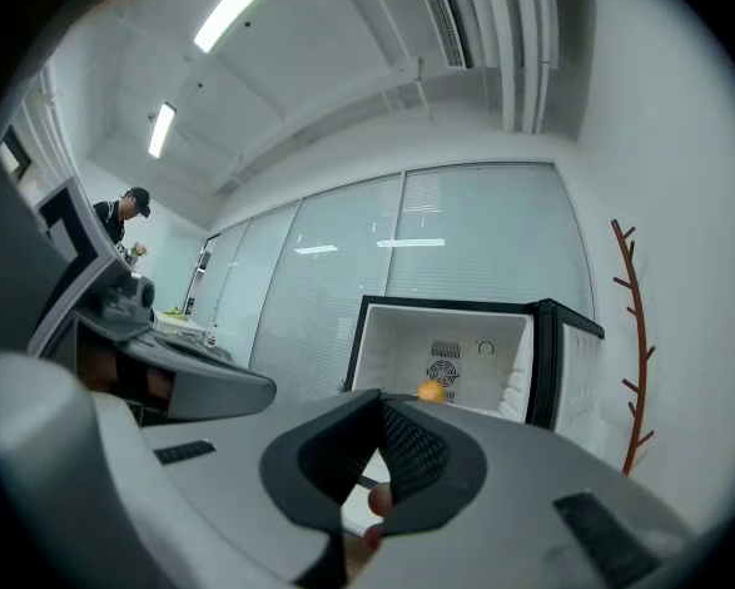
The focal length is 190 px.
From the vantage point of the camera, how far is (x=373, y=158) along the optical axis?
1.482 metres

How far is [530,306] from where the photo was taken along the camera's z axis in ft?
0.982

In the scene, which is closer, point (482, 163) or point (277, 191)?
point (482, 163)

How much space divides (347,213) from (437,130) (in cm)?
109.5

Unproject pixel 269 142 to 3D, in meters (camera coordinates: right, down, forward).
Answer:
(-1.457, -2.211, 2.153)

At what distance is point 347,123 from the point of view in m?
1.898

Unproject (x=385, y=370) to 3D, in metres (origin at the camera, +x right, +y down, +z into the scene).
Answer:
(0.054, 0.239, 0.569)

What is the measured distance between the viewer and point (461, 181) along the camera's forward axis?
1034mm

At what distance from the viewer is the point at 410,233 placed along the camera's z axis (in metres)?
1.087

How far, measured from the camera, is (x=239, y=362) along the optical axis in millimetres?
1484

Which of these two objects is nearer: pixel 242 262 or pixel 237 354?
pixel 237 354

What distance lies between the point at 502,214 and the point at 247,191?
12.751 ft

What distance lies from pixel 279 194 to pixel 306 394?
2246 millimetres

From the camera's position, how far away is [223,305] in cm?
196.5

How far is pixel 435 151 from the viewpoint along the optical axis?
1.196 meters

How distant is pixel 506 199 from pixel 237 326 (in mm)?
2392

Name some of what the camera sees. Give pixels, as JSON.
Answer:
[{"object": "person", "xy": [123, 214]}]

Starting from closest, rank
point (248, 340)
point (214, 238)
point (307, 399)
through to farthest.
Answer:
point (307, 399)
point (248, 340)
point (214, 238)
